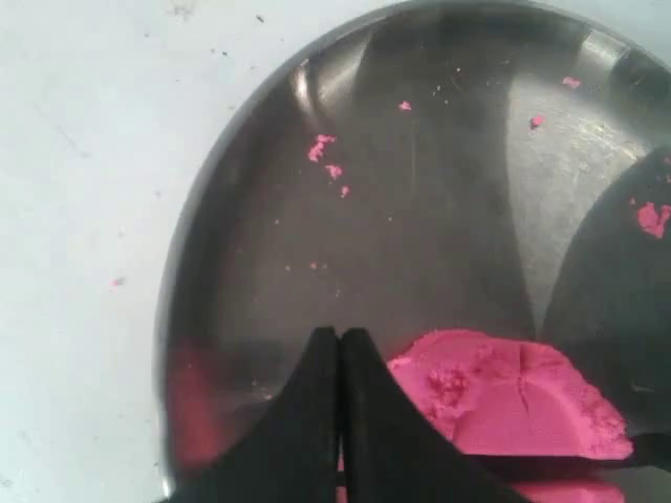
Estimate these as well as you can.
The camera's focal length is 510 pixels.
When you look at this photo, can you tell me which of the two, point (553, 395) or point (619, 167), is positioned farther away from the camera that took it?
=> Point (619, 167).
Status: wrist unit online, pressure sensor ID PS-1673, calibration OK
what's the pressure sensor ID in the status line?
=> PS-1673
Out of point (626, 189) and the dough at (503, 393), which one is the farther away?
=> Point (626, 189).
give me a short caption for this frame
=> Crumbly pink material on a metal dish
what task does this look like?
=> It looks like soft pink material is being cut or split on a round metal dish.
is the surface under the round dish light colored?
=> Yes, it's a whitish surface.
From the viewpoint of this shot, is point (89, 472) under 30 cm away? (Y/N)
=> Y.
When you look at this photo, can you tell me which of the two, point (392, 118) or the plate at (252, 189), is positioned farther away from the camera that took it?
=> Point (392, 118).
